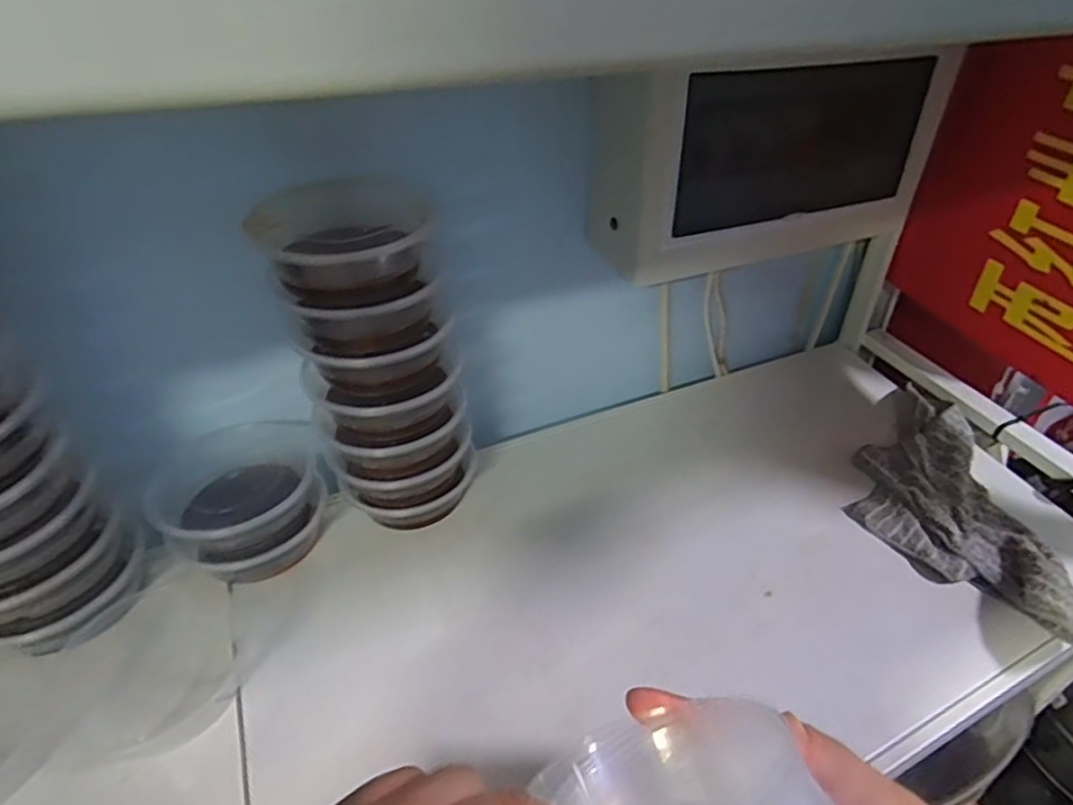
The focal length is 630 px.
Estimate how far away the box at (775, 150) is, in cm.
53.8
